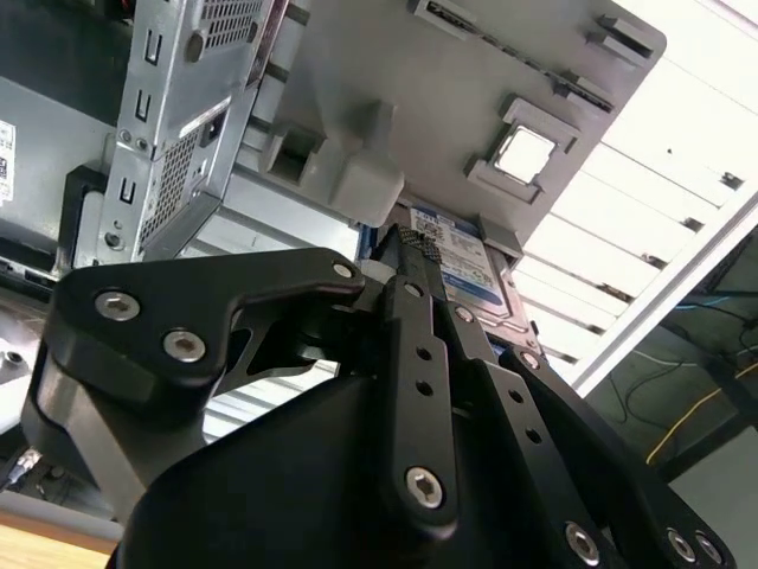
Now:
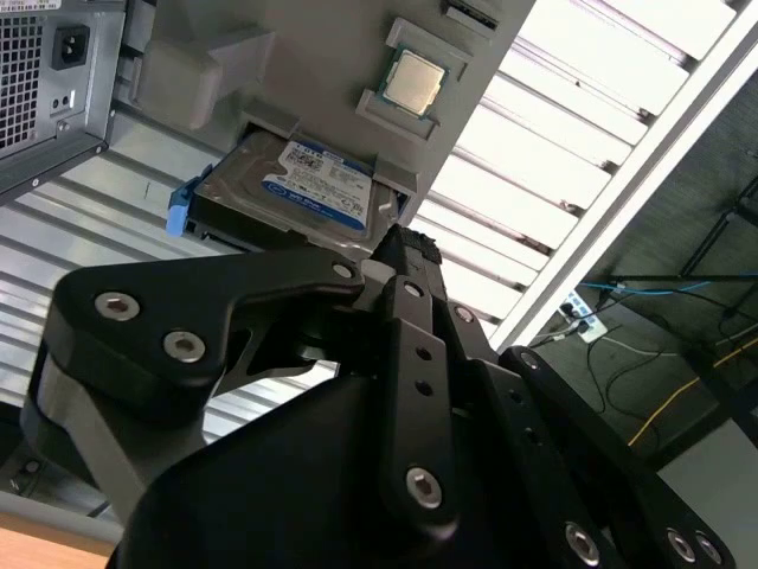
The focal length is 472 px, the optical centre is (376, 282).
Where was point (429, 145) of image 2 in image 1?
[532, 208]
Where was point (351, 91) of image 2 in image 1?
[464, 161]
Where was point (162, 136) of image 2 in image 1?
[275, 195]
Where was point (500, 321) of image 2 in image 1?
[575, 360]
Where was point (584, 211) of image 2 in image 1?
[665, 264]
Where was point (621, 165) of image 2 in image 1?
[705, 223]
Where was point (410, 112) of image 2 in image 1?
[518, 179]
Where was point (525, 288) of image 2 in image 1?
[602, 331]
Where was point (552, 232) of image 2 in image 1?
[633, 283]
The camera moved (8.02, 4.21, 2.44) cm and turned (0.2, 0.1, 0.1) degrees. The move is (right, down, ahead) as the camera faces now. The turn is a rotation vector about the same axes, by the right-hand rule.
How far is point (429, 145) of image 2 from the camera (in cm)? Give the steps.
In image 1: (532, 208)
Lens distortion: small
With the camera's turn undone = (532, 208) rotated by (-0.2, -0.1, -0.1) degrees = (531, 209)
Disparity in x = 531 - 429 = 102 px
Pixels from centre = 531 - 376 = 155 px
Depth = (focal length * move right - pixels from centre * move ahead) / disparity = (472 * 8.02 - 155 * 2.44) / 102 = (3785.44 - 378.2) / 102 = 3407.24 / 102 = 33.4 cm
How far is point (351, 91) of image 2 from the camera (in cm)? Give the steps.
In image 1: (464, 161)
Lens distortion: small
With the camera's turn undone = (464, 161) rotated by (-0.2, -0.1, -0.1) degrees = (463, 163)
Disparity in x = 463 - 351 = 112 px
Pixels from centre = 463 - 376 = 87 px
Depth = (focal length * move right - pixels from centre * move ahead) / disparity = (472 * 8.02 - 87 * 2.44) / 112 = (3785.44 - 212.28) / 112 = 3573.16 / 112 = 31.9 cm
